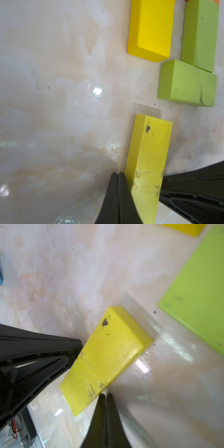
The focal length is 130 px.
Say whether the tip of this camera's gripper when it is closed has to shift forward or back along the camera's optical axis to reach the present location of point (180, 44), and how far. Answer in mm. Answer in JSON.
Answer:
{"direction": "forward", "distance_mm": 20}

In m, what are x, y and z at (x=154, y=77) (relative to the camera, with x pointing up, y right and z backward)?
(0.028, 0.038, -0.107)

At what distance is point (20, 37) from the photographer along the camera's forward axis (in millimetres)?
71

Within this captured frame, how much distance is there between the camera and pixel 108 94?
0.305 ft

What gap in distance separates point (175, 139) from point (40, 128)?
4.58 inches

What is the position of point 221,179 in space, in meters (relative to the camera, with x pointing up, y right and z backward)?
(-0.045, 0.079, -0.086)

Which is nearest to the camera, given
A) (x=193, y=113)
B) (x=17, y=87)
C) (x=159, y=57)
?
(x=17, y=87)

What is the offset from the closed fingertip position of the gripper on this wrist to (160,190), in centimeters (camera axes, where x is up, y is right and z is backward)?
(-0.8, 3.2, 0.0)

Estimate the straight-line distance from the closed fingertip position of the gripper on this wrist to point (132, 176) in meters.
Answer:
0.012

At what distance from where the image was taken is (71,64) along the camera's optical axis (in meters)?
0.082

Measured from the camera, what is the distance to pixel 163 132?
3.68 inches

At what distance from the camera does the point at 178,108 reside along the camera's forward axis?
0.398 ft

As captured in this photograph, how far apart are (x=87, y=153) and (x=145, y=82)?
0.070m

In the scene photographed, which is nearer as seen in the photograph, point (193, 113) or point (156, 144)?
point (156, 144)

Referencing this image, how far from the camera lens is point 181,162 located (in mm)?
128

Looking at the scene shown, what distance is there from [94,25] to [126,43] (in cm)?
2.5

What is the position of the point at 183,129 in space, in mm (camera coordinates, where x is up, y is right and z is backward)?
(-17, 74, -126)

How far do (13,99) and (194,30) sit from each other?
0.145 metres

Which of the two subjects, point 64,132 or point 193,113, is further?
point 193,113

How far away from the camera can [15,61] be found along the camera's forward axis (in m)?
0.072

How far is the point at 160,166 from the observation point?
0.311 ft

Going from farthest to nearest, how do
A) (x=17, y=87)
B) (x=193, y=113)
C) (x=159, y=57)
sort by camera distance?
(x=193, y=113) → (x=159, y=57) → (x=17, y=87)

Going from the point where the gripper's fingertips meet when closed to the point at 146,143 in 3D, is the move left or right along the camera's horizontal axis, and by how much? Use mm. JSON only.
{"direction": "right", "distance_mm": 19}

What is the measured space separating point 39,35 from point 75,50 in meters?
0.020

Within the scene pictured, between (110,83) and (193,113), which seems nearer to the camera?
(110,83)

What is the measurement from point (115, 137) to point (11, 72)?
7.5 cm

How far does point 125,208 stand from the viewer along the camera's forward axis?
0.063 m
